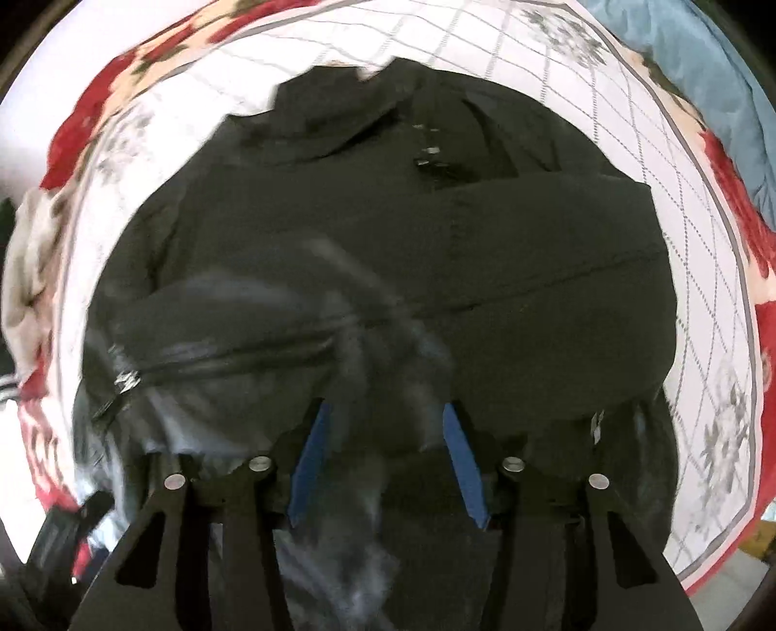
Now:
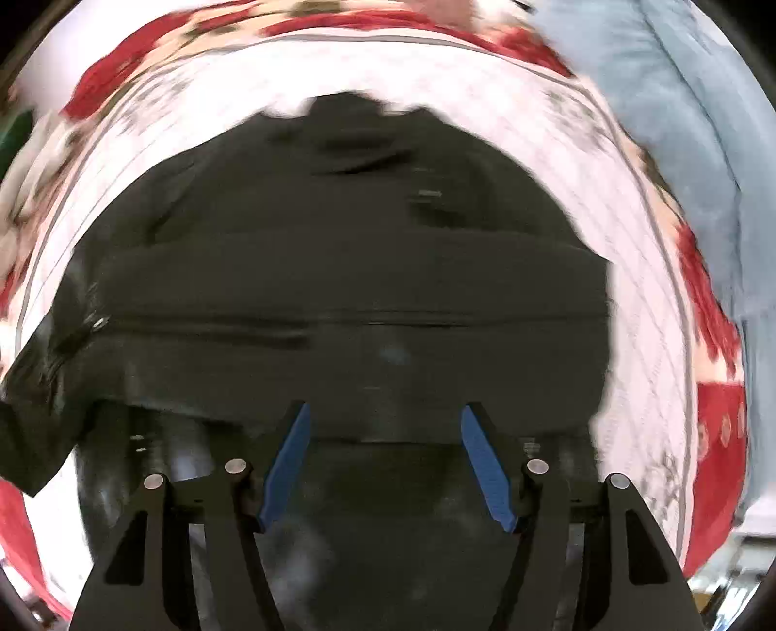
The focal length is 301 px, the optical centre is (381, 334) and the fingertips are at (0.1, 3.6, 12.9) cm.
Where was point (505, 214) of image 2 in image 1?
[523, 154]
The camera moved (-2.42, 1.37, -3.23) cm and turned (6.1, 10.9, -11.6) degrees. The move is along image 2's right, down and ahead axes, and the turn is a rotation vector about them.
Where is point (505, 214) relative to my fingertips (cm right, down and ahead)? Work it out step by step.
In image 1: (523, 154)
Lens distortion: too large to triangulate
Estimated depth ~ 22.6 cm
Right of the camera ~ 10.5 cm
Down from the camera ~ -10.2 cm
From the fingertips = (right, down, depth) - fingertips = (10.5, -10.2, 22.6) - (0.1, 3.6, 12.9) = (10.4, -13.8, 9.7) cm
Between the fingers? no
